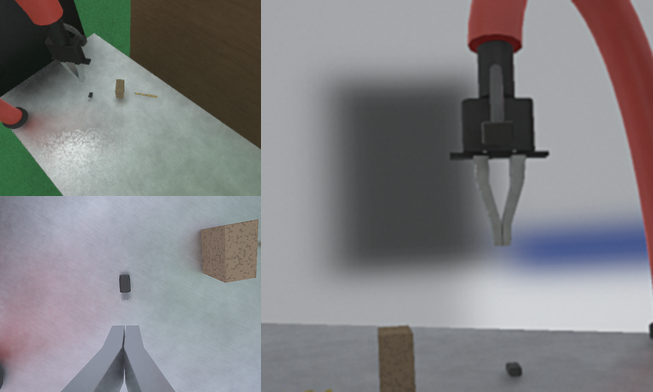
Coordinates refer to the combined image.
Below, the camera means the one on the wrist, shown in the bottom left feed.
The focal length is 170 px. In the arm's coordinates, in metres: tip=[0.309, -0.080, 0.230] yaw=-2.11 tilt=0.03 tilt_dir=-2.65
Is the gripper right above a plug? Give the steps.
Plug: at (125, 287)
Going straight down, the gripper lands at: (128, 290)
Offset right in the image ≈ -0.004 m
Offset up in the image ≈ 0.003 m
Image right, in the arm's axes = (cos(yaw), sin(yaw)) = (cos(-2.11), sin(-2.11)) = (-0.513, -0.858)
Image up, in the arm's axes = (-sin(yaw), cos(yaw)) = (0.858, -0.513)
Move = offset right × image right + offset up × image up = -0.004 × (-0.513, -0.858) + 0.003 × (0.858, -0.513) = (0.005, 0.002) m
New position = tip + move = (0.309, -0.080) + (0.005, 0.002) = (0.314, -0.078) m
Length of the move = √(0.005² + 0.002²) = 0.005 m
Lined up (within 0.02 m)? 0.005 < 0.02, so yes
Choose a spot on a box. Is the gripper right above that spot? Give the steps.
Box: at (230, 251)
Going straight down, the gripper lands at: (128, 290)
Offset right in the image ≈ 0.110 m
Offset up in the image ≈ 0.053 m
Image right, in the arm's axes = (cos(yaw), sin(yaw)) = (cos(-2.11), sin(-2.11)) = (-0.513, -0.858)
Image up, in the arm's axes = (-sin(yaw), cos(yaw)) = (0.858, -0.513)
Move = offset right × image right + offset up × image up = 0.110 × (-0.513, -0.858) + 0.053 × (0.858, -0.513) = (-0.011, -0.122) m
New position = tip + move = (0.309, -0.080) + (-0.011, -0.122) = (0.298, -0.202) m
Length of the move = √((-0.011)² + (-0.122)²) = 0.122 m
Lined up (within 0.02 m)? 0.122 ≥ 0.02, so no
